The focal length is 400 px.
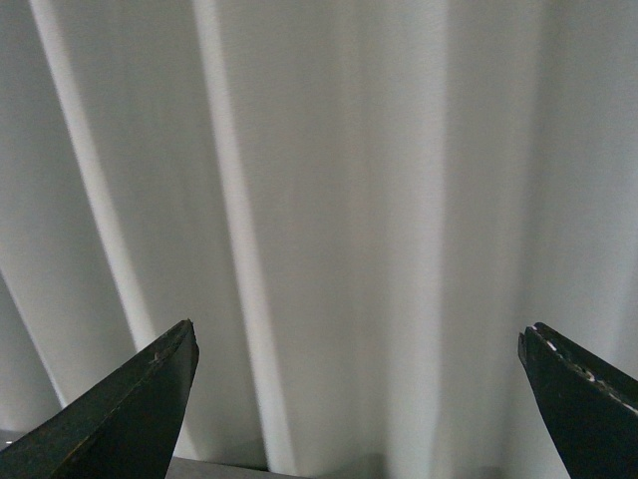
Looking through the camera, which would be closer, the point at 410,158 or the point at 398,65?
the point at 398,65

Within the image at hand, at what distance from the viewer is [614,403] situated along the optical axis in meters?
0.070

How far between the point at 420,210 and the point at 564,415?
0.256 m

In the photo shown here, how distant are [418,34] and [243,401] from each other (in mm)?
456

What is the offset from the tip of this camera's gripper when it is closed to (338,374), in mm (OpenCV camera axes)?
(13, 120, 333)

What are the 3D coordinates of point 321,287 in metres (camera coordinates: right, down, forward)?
(0.002, 0.042, 0.386)

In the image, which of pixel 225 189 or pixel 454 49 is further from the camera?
pixel 225 189

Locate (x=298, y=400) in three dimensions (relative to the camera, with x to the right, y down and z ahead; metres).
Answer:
(-0.022, 0.167, 0.422)

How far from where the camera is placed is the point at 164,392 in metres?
0.084

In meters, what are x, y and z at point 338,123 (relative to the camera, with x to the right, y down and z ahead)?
(0.016, -0.102, 0.333)

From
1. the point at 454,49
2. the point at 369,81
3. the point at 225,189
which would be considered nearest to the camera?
the point at 454,49

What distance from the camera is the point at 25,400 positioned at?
55.6 centimetres

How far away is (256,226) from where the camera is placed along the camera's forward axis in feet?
1.118

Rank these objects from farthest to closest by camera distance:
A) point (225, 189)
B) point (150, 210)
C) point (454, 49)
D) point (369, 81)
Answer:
point (150, 210)
point (225, 189)
point (369, 81)
point (454, 49)

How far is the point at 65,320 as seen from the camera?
0.455 m

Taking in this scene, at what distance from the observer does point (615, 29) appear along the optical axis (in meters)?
0.274

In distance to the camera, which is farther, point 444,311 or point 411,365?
point 411,365

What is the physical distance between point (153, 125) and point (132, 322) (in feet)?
0.667

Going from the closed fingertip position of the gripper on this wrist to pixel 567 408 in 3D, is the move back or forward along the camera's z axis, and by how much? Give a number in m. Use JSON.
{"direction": "back", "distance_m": 0.018}

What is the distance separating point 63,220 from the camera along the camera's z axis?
407 mm

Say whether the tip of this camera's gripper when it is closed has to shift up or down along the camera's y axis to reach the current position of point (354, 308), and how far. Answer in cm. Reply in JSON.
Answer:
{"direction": "down", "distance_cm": 4.4}

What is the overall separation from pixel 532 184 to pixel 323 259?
19.2 cm

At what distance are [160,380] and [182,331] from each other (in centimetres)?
1.4

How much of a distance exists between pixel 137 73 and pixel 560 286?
406 mm

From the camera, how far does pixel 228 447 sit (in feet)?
1.721

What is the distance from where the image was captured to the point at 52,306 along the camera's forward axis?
443 millimetres

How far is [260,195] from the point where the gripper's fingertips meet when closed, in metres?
0.249
